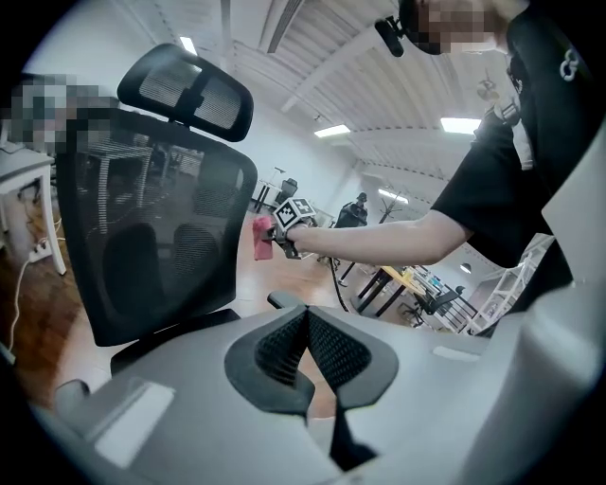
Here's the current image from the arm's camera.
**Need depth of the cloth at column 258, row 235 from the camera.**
Roughly 0.46 m.

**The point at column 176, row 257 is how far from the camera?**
Roughly 0.27 m.

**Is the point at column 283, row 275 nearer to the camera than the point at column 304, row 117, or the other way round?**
The point at column 283, row 275.

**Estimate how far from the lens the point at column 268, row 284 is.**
Roughly 1.42 m.

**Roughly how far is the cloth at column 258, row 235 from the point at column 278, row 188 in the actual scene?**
Roughly 3.26 m.

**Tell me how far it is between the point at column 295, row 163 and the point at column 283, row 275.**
Roughly 3.17 m.

